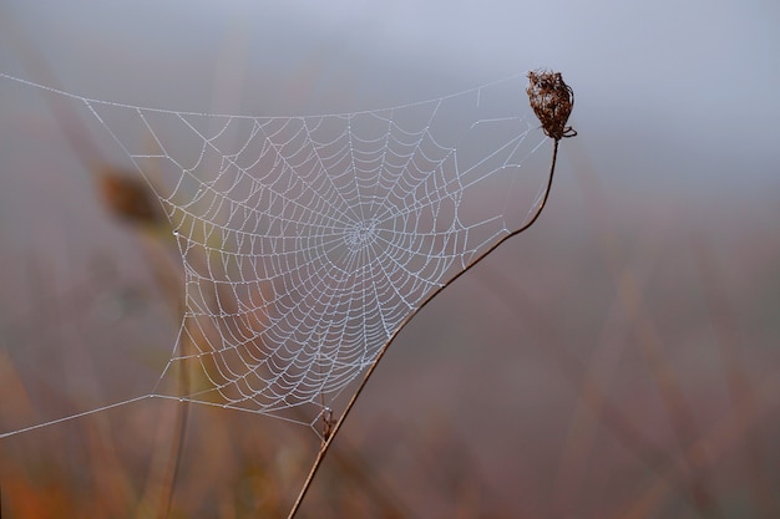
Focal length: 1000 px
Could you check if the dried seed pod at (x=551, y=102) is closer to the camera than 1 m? yes
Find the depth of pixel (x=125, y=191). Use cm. 74.6 cm
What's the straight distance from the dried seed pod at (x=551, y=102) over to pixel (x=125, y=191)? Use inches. 13.6 in
